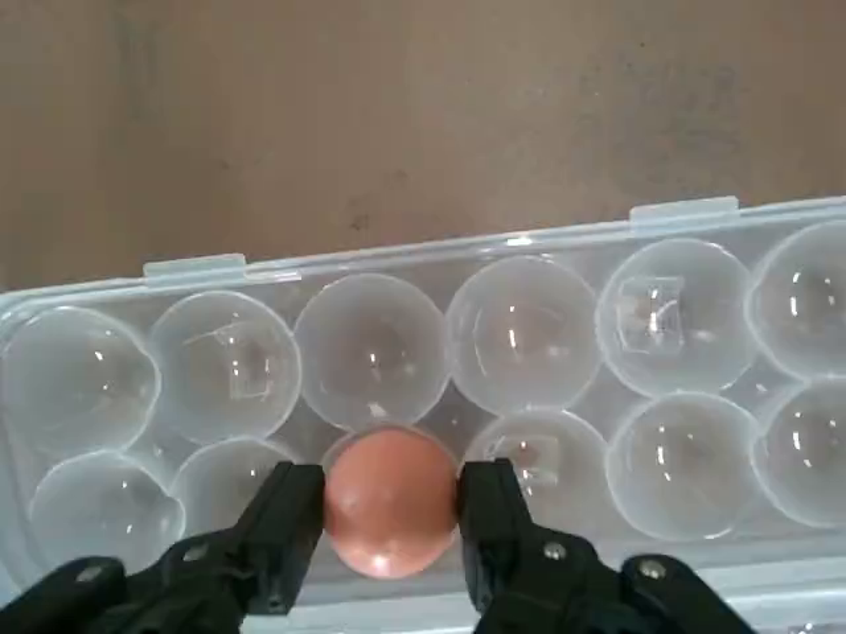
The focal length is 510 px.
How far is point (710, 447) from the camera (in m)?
0.168
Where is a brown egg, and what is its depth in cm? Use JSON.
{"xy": [391, 481], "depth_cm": 12.7}
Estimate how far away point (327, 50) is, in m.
0.179
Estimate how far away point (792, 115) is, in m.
0.177
